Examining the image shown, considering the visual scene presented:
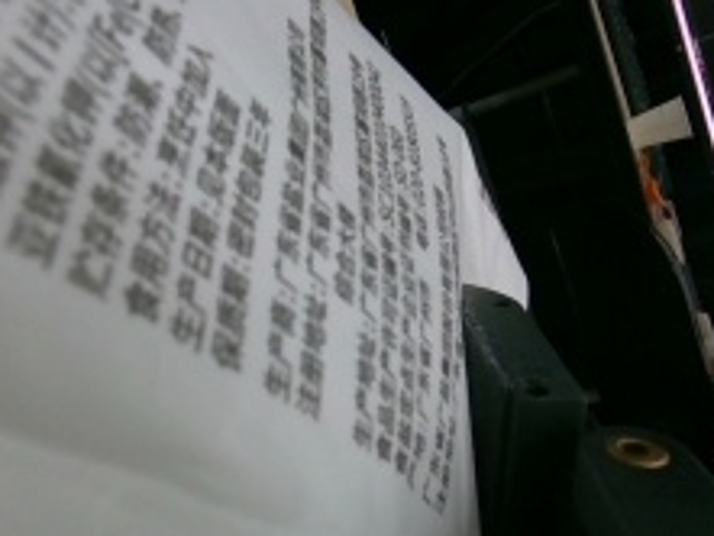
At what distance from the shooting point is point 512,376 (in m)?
0.079

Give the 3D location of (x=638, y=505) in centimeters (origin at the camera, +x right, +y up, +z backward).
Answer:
(2.6, -2.2, -6.4)

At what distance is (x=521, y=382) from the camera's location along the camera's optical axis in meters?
0.078

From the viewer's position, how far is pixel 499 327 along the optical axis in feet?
0.292

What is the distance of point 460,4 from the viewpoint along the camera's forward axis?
6.256 ft

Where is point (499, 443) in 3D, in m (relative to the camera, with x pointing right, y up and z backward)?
(0.016, -0.020, -0.079)

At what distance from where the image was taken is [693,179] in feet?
11.599

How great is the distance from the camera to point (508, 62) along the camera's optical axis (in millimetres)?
1983

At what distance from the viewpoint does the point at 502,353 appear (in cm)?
8.3

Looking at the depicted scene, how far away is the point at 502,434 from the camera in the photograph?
0.255ft

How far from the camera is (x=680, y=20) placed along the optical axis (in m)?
3.480

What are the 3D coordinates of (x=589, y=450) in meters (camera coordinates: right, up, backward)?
(0.024, -0.019, -0.073)
